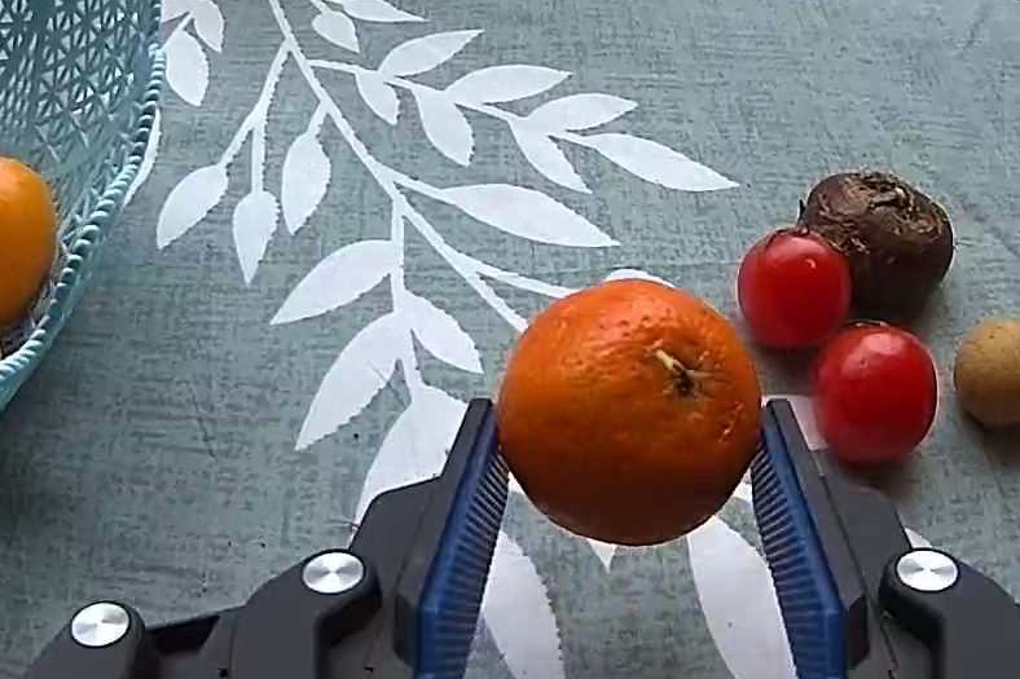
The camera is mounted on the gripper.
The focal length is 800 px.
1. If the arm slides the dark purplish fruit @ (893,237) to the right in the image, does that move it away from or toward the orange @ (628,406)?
away from
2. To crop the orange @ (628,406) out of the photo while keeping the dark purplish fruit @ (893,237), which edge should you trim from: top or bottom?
bottom
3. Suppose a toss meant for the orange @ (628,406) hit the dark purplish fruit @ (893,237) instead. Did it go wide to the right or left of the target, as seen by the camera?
right
